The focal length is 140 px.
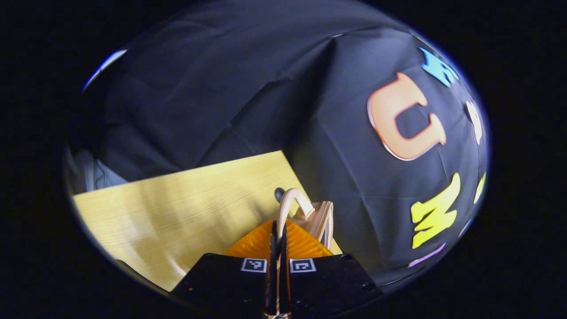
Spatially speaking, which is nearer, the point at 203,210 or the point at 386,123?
the point at 203,210

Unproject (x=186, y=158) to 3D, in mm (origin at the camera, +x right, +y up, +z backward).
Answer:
(-420, 11, -510)

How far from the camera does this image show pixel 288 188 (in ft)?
1.331

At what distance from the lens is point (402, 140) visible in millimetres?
300

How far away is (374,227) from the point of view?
36.6cm

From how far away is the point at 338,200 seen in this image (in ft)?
1.364

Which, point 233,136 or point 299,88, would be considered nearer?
point 299,88

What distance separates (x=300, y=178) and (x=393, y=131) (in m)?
0.346

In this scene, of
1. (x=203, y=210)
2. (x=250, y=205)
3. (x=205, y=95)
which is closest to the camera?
(x=203, y=210)

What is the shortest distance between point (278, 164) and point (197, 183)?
0.862 ft

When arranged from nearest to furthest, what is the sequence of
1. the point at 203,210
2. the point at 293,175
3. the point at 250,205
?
the point at 203,210 < the point at 250,205 < the point at 293,175

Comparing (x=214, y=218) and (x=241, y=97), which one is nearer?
(x=214, y=218)

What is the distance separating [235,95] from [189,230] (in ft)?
1.320

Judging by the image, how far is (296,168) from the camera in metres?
0.463

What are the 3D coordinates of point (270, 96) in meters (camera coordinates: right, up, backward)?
(-0.040, 0.236, -0.406)

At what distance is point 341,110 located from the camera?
1.194 ft

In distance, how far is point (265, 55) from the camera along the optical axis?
0.885ft

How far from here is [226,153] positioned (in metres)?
0.565

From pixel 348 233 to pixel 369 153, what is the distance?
1.093 feet

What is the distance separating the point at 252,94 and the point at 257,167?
9.97 inches

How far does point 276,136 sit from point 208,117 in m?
0.244

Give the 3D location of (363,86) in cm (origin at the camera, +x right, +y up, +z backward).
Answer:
(24.0, 25.2, -30.9)

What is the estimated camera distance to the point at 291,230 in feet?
0.357
